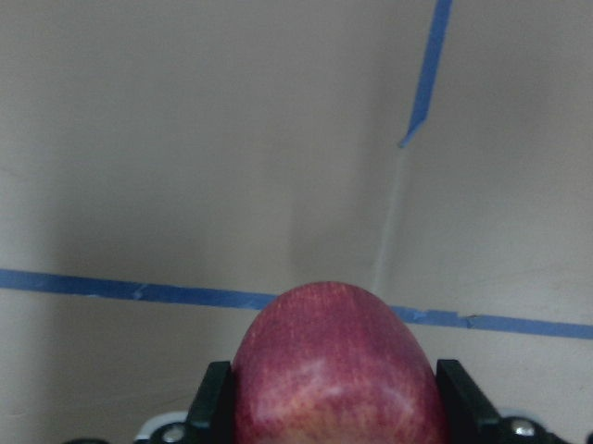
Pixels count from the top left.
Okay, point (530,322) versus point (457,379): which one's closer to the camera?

Point (457,379)

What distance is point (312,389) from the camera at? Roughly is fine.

Roughly 0.12 m

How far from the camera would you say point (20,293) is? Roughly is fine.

Roughly 0.22 m

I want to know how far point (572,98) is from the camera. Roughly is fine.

Roughly 0.26 m

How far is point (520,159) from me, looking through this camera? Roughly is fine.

Roughly 0.26 m

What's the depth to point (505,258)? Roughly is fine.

Roughly 0.27 m

